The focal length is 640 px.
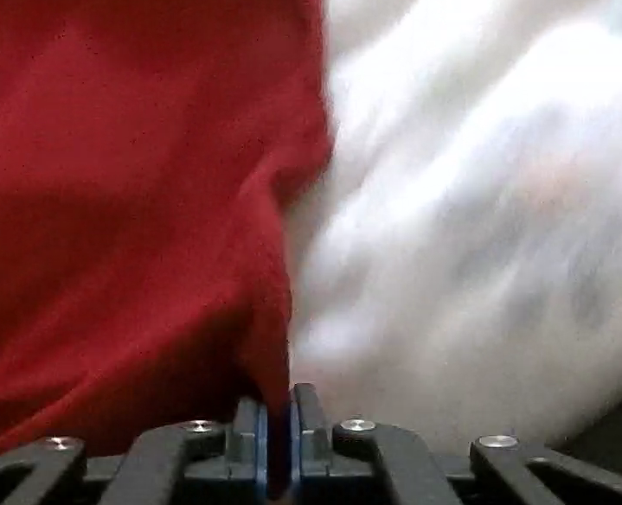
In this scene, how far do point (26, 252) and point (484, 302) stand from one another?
15.9 cm

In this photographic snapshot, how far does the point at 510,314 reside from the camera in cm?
18.8

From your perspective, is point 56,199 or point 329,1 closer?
point 56,199

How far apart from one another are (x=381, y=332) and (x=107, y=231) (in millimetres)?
106

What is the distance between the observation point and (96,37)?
0.285 metres

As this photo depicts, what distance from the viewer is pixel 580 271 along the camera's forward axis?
18.6cm

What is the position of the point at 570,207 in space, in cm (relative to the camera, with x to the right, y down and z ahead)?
(8.3, -1.4, 19.6)

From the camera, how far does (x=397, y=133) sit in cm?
23.3

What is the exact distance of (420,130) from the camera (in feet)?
0.758

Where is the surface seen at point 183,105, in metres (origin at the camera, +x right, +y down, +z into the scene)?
(-0.053, -0.061, 0.260)

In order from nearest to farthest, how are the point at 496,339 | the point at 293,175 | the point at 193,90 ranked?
the point at 496,339 < the point at 293,175 < the point at 193,90

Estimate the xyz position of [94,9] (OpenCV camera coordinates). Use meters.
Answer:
(-0.107, -0.122, 0.295)

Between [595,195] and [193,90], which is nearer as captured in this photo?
[595,195]

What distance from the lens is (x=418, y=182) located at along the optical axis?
0.218 meters

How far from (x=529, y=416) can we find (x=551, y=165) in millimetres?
83

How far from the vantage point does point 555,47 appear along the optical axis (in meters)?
0.249

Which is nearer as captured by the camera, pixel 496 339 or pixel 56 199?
pixel 496 339

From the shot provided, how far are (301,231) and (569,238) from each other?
8.9cm

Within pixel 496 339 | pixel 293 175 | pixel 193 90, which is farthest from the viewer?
pixel 193 90

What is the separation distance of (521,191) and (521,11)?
10.9 centimetres

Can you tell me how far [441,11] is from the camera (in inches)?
10.63

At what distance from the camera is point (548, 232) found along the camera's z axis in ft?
0.639

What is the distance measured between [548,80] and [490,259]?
0.087 meters
